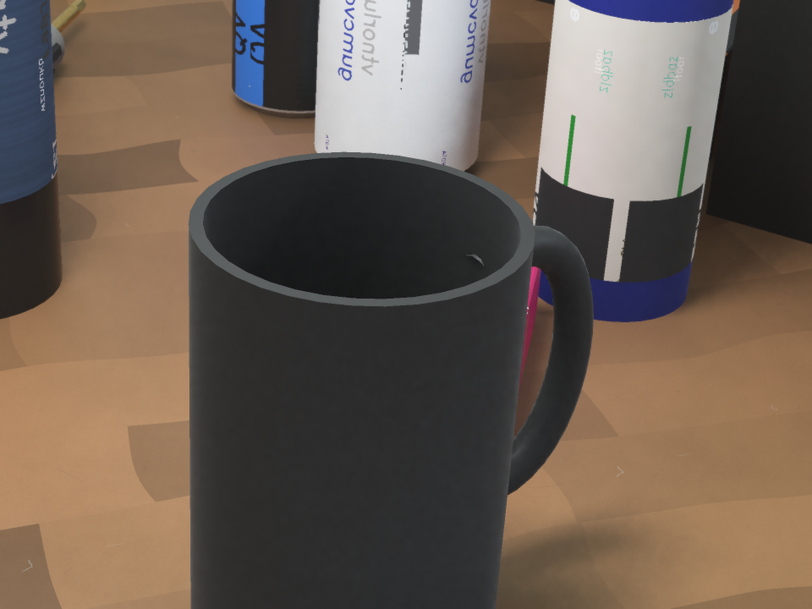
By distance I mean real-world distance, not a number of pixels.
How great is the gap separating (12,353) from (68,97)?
0.679ft

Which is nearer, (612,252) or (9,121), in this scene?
(9,121)

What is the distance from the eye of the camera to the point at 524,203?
62.8cm

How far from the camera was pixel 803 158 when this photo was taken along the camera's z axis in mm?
600

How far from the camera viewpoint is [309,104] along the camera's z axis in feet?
2.233

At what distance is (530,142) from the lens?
26.75 inches

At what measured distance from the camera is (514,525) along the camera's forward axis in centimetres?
45.0

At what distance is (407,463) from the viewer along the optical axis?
343 millimetres

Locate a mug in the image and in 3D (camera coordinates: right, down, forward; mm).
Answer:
(366, 392), at (-8, 18, 333)

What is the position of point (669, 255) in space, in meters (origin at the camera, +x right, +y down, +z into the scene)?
(0.086, -0.016, 0.545)

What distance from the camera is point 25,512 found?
44.2 cm

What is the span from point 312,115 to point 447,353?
1.199 feet

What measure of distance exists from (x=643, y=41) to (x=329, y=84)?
15.3 centimetres

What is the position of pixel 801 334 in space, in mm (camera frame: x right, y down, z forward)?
(131, 10, 552)

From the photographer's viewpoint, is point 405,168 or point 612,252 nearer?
point 405,168

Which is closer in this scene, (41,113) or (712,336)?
(41,113)

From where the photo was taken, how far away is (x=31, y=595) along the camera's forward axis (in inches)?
16.25

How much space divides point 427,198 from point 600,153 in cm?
15.1
